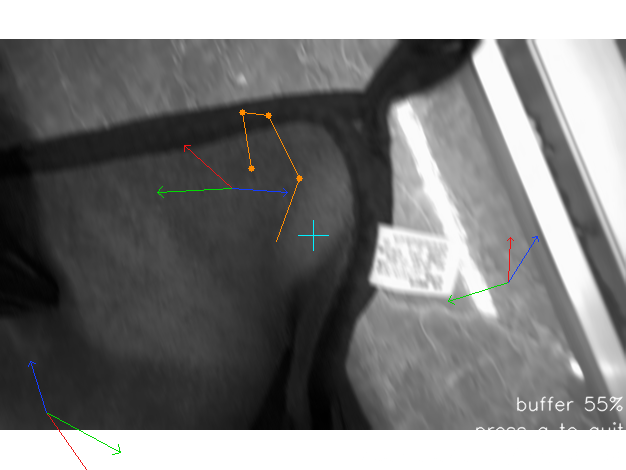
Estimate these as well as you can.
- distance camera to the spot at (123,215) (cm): 10.6
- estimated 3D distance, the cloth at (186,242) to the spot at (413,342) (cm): 10.7
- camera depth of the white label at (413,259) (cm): 8.7
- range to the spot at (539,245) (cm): 7.8
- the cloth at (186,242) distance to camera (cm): 10.2
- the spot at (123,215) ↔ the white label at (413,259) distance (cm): 13.4
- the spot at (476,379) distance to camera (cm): 8.5
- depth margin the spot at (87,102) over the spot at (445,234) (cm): 2.8
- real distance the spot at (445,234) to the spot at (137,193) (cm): 13.8
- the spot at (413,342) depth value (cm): 8.9
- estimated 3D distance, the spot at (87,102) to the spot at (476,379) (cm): 21.5
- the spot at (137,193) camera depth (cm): 10.5
